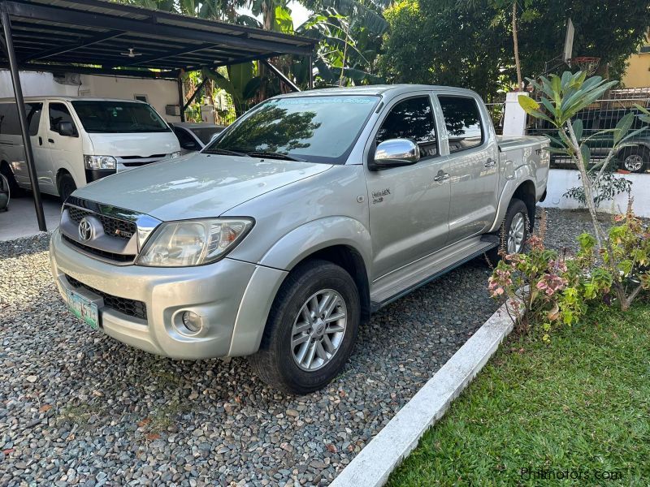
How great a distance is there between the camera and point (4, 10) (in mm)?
5965

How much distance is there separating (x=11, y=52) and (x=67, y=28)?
183 centimetres

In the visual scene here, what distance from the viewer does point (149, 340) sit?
2.56 meters

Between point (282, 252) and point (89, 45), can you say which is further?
point (89, 45)

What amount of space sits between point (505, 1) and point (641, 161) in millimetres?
4521

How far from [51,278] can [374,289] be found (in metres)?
3.60

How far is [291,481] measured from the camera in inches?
94.1

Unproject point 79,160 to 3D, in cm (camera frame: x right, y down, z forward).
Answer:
(-376, -127, 741)

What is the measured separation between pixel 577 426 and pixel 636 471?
350 mm

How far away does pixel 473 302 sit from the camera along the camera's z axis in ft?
14.8

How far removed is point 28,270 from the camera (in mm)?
5391

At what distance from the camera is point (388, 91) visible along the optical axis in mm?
3770

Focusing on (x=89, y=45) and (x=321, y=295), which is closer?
(x=321, y=295)

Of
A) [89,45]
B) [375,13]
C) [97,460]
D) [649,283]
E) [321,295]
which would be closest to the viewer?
[97,460]

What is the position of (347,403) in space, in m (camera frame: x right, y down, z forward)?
(0.14, 0.99, 2.99)

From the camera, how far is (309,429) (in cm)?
276

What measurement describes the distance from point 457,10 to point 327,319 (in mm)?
11959

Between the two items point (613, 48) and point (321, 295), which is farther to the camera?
point (613, 48)

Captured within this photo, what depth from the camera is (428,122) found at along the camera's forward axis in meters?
4.09

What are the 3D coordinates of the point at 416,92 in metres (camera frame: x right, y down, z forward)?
(0.76, -1.25, 4.02)

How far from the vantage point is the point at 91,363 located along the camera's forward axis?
11.2 feet

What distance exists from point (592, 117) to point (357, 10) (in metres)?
9.08

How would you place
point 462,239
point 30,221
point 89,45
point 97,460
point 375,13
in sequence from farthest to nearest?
1. point 375,13
2. point 89,45
3. point 30,221
4. point 462,239
5. point 97,460
